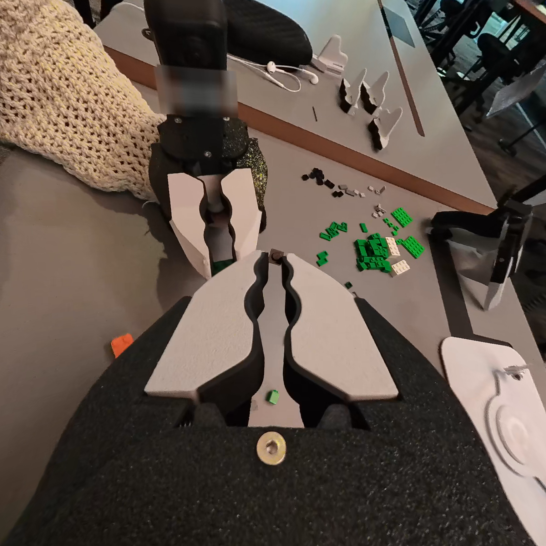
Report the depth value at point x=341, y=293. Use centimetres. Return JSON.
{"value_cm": 9.7}
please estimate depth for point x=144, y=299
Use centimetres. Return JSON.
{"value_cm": 24.4}
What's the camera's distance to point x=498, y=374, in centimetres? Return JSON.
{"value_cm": 34.3}
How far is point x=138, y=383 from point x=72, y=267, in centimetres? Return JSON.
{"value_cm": 23.2}
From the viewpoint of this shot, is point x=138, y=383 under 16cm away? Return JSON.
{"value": true}
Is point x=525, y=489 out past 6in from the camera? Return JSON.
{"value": true}
